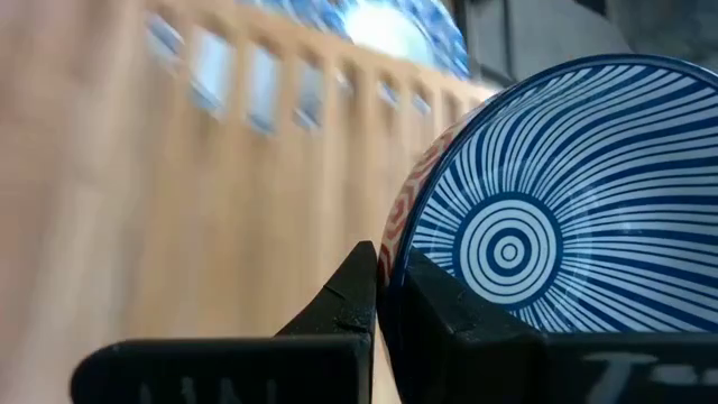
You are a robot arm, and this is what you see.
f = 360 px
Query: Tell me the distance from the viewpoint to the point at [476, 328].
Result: 6.1 cm
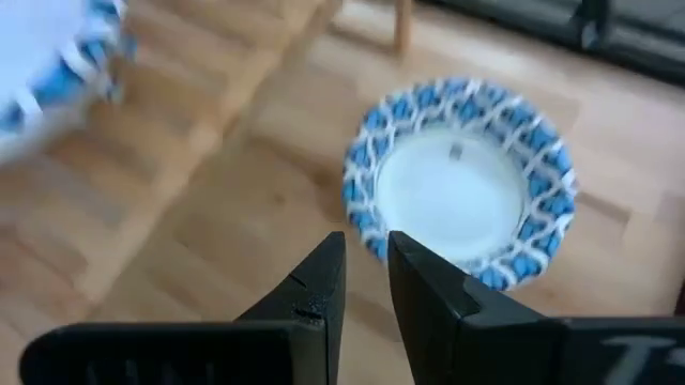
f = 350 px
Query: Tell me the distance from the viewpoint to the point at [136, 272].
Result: 34.0 cm
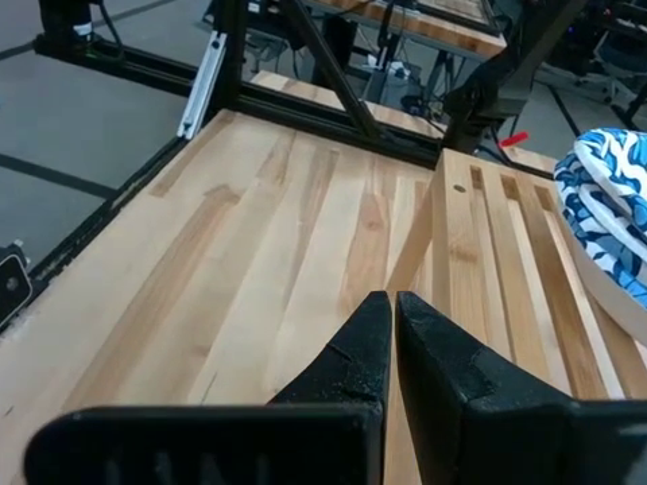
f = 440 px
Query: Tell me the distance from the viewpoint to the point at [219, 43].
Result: 60.7 cm
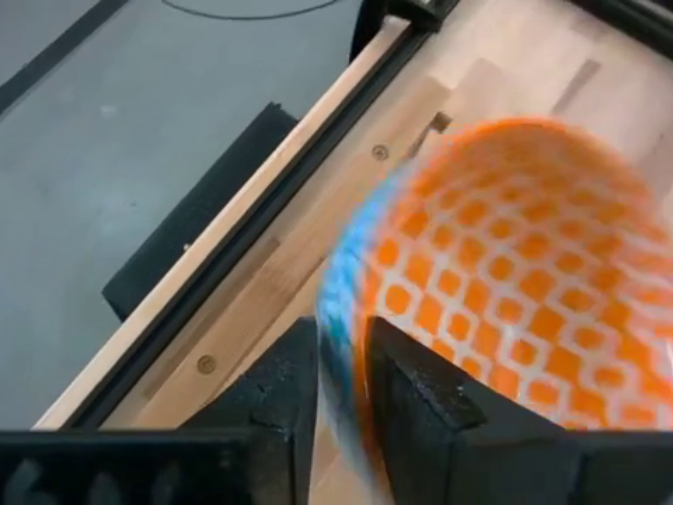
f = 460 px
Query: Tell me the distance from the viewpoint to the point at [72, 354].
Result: 112.0 cm
